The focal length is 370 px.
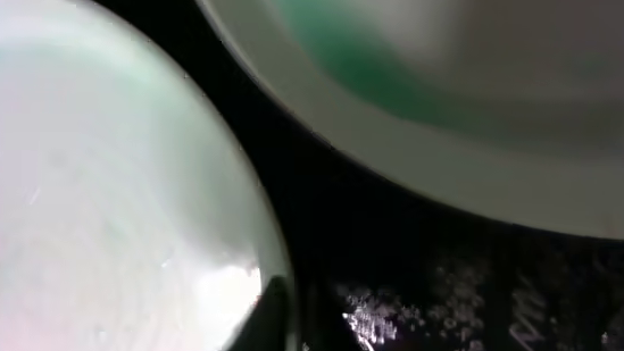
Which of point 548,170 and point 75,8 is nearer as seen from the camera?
point 548,170

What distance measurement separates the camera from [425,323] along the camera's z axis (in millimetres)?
100

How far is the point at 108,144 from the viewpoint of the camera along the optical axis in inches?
4.32

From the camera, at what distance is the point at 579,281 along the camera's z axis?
9.2 cm

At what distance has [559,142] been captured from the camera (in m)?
0.085

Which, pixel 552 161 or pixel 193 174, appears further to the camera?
pixel 193 174

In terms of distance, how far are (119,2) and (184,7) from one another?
2.1cm

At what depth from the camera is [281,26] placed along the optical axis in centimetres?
8.9

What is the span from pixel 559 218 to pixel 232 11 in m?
0.080

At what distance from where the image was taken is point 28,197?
4.61 inches

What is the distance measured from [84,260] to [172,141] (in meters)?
0.052

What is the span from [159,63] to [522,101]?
0.095 metres

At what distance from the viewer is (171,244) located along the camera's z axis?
111mm

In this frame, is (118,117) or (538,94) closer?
(538,94)

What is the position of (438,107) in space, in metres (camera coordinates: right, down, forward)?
(0.029, -0.016, 0.088)

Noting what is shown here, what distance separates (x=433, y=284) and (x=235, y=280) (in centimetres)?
5.5

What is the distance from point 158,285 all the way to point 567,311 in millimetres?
112

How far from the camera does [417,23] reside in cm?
8.8

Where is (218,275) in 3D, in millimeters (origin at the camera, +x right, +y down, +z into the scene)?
(-28, 30, 109)

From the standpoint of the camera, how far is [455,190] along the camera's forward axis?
0.075 meters

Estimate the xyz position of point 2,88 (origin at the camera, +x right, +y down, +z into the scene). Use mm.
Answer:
(-99, -28, 111)
